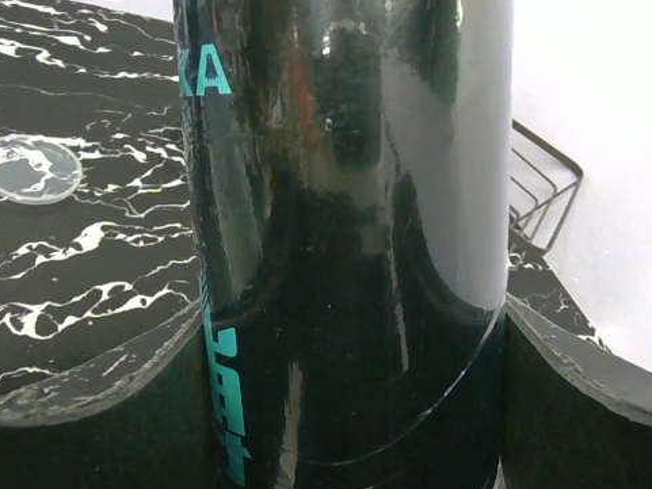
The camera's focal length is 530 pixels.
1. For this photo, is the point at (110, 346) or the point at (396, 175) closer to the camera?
the point at (396, 175)
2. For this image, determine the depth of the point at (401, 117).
~8.2 cm
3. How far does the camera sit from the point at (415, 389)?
~9.0 cm
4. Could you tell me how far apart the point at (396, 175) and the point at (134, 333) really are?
~32.0 cm
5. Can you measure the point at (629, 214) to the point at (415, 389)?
~59.2 cm
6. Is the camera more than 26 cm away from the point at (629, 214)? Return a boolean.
true
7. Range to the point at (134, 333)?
~36.3 cm
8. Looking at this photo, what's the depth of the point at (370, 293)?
~8.6 cm
